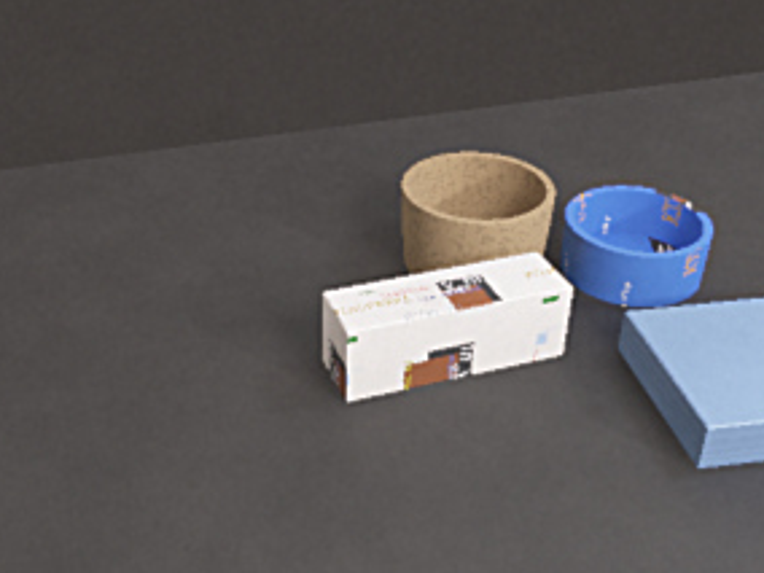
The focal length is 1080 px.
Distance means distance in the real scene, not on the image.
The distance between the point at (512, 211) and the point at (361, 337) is 0.17 m.
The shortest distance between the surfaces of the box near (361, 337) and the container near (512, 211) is 0.02 m.
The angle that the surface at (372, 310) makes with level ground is 1 degree.
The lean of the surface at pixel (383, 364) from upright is 0 degrees.
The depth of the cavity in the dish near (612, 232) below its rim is 0.03 m.
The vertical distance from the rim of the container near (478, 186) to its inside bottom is 0.04 m.
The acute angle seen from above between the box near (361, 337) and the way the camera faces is 67 degrees.
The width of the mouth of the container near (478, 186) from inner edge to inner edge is 0.07 m.
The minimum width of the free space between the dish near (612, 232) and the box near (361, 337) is 0.04 m.
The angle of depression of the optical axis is 33 degrees.
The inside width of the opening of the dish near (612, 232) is 0.06 m.
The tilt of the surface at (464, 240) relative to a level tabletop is 87 degrees.
